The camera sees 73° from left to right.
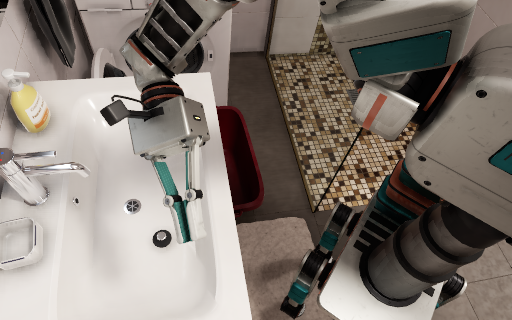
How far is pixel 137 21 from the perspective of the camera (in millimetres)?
1414

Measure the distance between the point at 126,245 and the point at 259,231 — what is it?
2.978ft

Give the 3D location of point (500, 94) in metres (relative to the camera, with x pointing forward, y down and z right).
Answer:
(0.431, -0.081, 0.303)

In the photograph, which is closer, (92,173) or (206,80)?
(92,173)

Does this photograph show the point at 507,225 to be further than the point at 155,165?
Yes

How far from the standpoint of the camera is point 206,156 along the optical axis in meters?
0.883

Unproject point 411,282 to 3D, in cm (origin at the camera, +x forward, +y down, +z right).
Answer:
(87.7, 30.9, 39.2)

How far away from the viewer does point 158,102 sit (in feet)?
1.584

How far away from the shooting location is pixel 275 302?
1.497 metres

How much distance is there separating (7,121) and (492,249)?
2.085 meters

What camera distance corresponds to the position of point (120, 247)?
829 mm

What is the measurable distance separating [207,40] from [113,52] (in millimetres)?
409

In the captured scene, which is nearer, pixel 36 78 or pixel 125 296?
pixel 125 296

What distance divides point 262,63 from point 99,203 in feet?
5.604

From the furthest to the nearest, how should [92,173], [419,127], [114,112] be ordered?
[92,173] > [419,127] > [114,112]

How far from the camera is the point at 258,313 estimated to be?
146.6 cm

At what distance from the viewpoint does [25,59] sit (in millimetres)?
965

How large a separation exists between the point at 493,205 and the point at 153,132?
1.763 feet

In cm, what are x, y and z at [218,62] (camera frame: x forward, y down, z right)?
(165.7, -46.4, -17.9)

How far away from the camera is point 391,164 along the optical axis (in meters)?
1.987

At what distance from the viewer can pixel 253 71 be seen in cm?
229.1

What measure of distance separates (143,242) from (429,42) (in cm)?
73.1

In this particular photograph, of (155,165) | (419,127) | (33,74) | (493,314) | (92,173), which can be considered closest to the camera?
(155,165)
